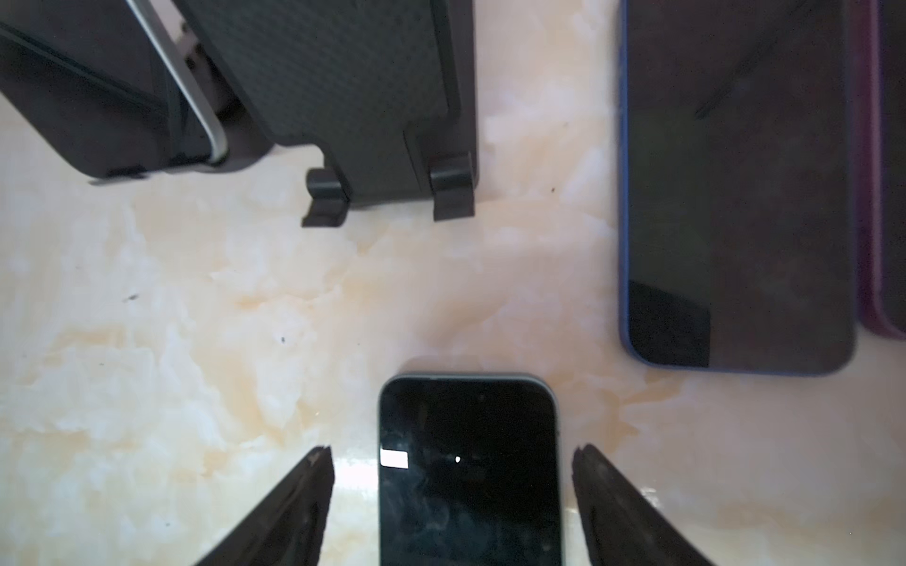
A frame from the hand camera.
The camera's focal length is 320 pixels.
**Question:** How far does the hand have to reach forward to get level with the phone at 467,443?
**Answer:** 2.3 cm

**Question:** Is the pointing axis of your fingers within 4.8 cm of the phone at 467,443?
**Answer:** yes

